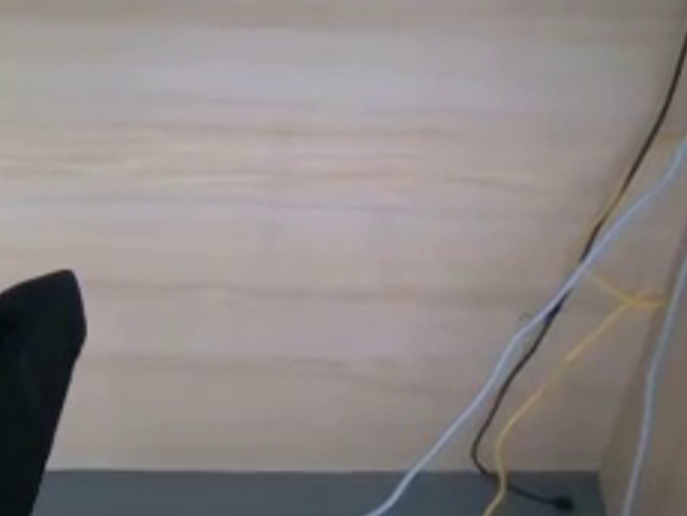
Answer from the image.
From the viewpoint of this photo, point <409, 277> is 0.998 m away.
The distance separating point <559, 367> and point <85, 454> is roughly 0.548 m.
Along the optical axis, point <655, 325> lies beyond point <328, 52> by 0.192 m.
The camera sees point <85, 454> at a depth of 1.167 m.
